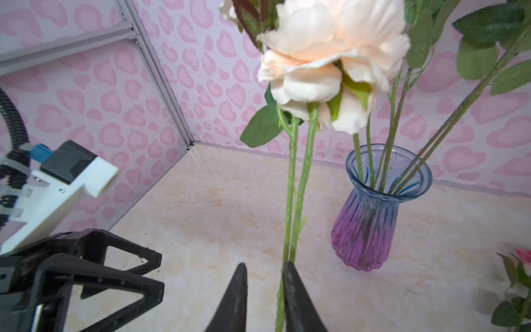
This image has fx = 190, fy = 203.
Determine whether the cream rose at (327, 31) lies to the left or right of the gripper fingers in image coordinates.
right
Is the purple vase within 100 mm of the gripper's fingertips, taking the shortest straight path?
nope
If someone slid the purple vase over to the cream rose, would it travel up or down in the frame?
up
